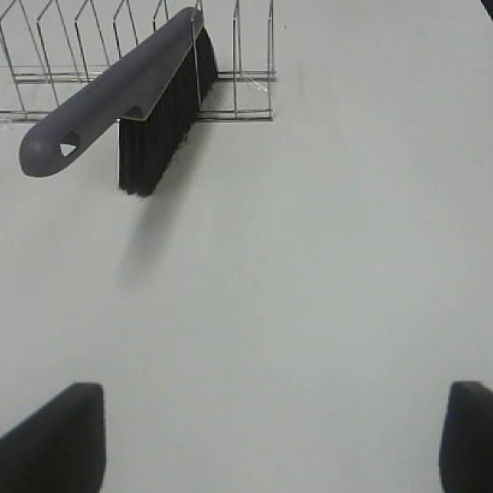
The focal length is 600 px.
(1) Tell me the horizontal and vertical moves to align the end effector with the brush @ 154,90.
A) right by 9.1 centimeters, up by 3.0 centimeters
B) right by 9.1 centimeters, down by 3.0 centimeters
C) left by 9.1 centimeters, down by 3.0 centimeters
D) left by 9.1 centimeters, up by 3.0 centimeters
Solution: D) left by 9.1 centimeters, up by 3.0 centimeters
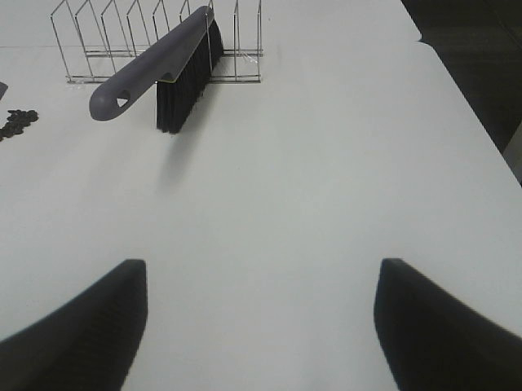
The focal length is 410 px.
(2) Tell me the horizontal and vertical moves to align the end effector with the handle @ 165,59.
A) right by 10.1 centimeters, down by 3.6 centimeters
B) right by 10.1 centimeters, up by 3.6 centimeters
C) left by 10.1 centimeters, down by 3.6 centimeters
D) left by 10.1 centimeters, up by 3.6 centimeters
Solution: D) left by 10.1 centimeters, up by 3.6 centimeters
